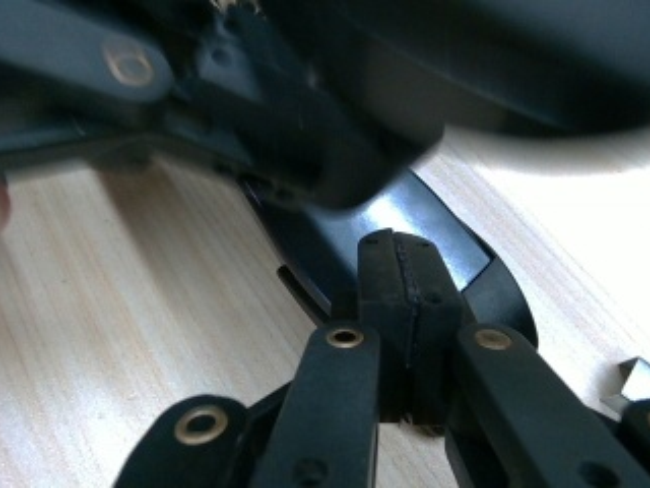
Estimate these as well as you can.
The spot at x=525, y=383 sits 60 millimeters from the camera.
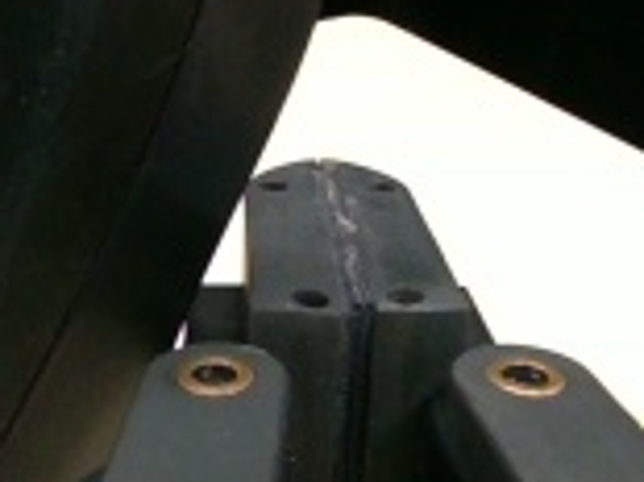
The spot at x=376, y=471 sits 87 millimeters from the camera.
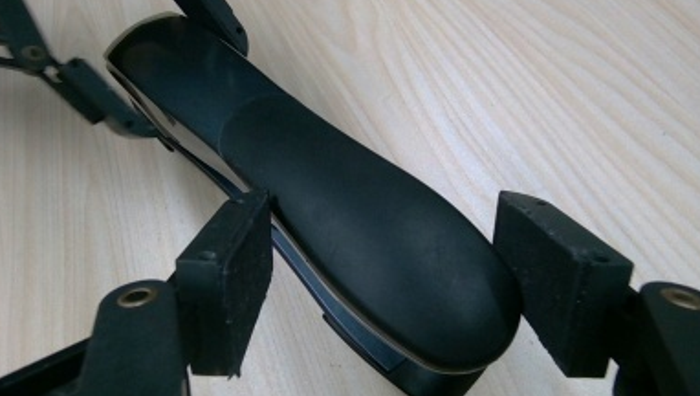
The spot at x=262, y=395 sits 169 millimeters from the camera.
